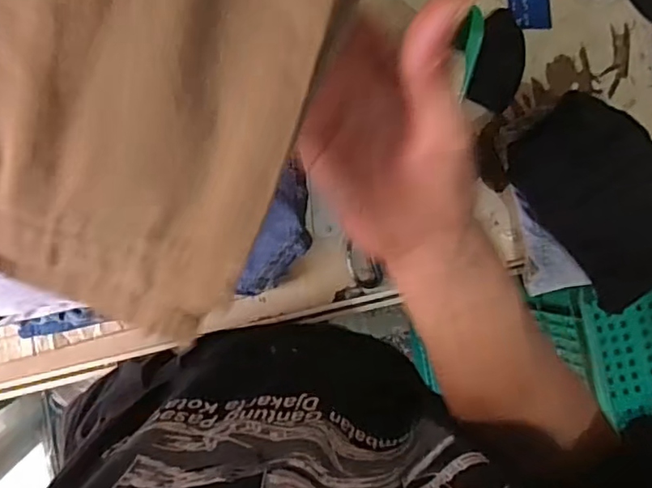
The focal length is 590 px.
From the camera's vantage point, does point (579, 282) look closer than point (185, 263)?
No

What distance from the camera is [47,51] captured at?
17.8cm

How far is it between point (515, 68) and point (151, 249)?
1.927 feet

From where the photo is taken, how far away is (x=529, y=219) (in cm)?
65.7

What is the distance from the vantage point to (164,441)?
33.5 centimetres

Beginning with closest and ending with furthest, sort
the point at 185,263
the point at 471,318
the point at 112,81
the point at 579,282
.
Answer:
the point at 112,81, the point at 185,263, the point at 471,318, the point at 579,282

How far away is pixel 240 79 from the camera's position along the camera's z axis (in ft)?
0.64

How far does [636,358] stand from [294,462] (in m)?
0.98

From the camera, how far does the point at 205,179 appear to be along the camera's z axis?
20.1cm

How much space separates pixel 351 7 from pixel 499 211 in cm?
50.4

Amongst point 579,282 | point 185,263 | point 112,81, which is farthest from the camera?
point 579,282

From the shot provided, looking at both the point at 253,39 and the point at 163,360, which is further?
the point at 163,360

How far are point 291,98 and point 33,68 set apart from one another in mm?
83

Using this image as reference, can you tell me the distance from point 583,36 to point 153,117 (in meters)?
0.65

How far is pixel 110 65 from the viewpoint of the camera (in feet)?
0.61

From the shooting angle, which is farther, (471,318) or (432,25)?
(471,318)

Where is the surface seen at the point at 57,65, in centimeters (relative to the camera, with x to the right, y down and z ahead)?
(-8.5, -5.7, 18.1)

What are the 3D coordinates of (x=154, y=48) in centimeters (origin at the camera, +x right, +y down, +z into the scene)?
(-5.6, -6.3, 18.4)

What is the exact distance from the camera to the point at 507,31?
2.226 feet

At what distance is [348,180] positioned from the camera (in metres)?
0.28

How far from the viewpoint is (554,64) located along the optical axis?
0.69 metres

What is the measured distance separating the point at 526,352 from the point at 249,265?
0.19 m

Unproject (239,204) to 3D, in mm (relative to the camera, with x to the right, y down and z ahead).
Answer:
(-30, -14, 202)
